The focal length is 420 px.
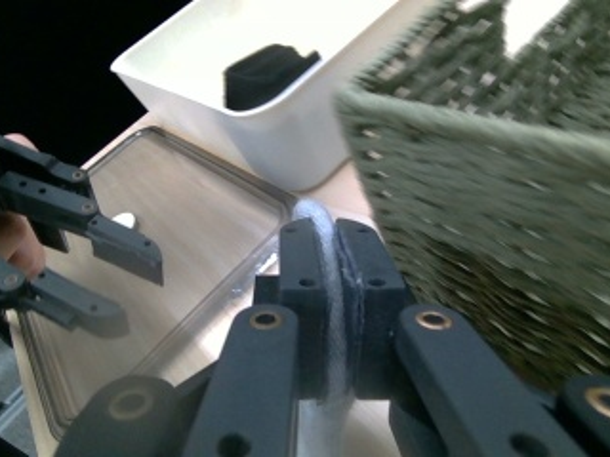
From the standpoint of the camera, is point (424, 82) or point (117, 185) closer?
point (424, 82)

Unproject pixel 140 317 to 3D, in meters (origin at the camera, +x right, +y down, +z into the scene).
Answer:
(-0.110, 0.059, 0.272)

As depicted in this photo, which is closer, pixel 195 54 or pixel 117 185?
pixel 117 185

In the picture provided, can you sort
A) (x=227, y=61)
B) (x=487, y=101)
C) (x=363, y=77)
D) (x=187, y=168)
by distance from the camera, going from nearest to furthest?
1. (x=363, y=77)
2. (x=487, y=101)
3. (x=187, y=168)
4. (x=227, y=61)

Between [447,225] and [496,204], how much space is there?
26 mm

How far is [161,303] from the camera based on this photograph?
272 mm

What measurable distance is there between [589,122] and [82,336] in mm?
340

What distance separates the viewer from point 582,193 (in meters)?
0.090

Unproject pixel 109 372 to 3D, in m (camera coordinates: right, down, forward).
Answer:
(-0.121, 0.089, 0.250)

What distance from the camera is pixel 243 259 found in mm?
269

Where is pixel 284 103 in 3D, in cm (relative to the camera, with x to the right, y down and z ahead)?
(-1.1, -7.0, 23.2)

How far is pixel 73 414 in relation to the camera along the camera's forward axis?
0.238m

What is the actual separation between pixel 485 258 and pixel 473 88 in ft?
0.256

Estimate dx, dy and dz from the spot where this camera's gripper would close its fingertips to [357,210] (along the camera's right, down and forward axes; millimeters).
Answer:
(29, -17, 148)

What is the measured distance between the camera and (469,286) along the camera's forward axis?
154mm

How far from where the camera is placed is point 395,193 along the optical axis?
14.5 cm

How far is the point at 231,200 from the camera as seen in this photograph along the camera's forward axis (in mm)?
314

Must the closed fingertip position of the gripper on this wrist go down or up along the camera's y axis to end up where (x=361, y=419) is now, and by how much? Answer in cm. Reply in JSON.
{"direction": "down", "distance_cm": 7.7}

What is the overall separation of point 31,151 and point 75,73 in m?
1.041

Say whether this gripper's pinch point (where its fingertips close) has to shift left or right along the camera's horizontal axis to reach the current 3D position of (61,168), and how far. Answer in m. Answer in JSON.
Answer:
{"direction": "left", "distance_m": 0.125}

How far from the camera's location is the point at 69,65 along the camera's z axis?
1037 mm

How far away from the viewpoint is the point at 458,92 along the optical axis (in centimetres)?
16.6

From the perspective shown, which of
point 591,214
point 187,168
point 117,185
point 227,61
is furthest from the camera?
point 227,61

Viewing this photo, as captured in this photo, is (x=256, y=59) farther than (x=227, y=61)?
No

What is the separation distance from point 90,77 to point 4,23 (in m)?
0.211

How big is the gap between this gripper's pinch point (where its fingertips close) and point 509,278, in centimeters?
6.4
